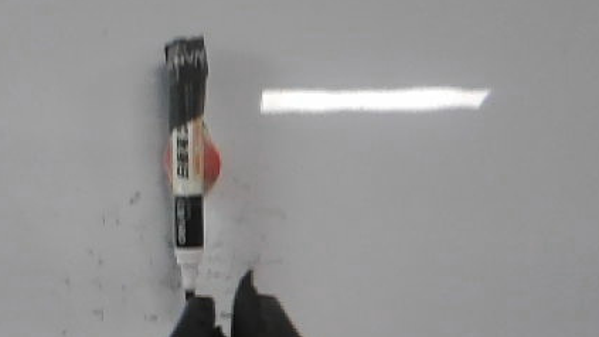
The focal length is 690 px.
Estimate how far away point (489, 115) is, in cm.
36.8
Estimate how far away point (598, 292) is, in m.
0.379
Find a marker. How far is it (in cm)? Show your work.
Location: (186, 55)
Opposite edges: (185, 39), (196, 281)
Span in pixels = sqrt((196 - 185)**2 + (281 - 39)**2) = 242 px
Real span ~ 12.0 cm
Depth = focal length * real span / span in pixels = 690 * 12.0 / 242 = 34.2 cm
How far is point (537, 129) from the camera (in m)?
0.369
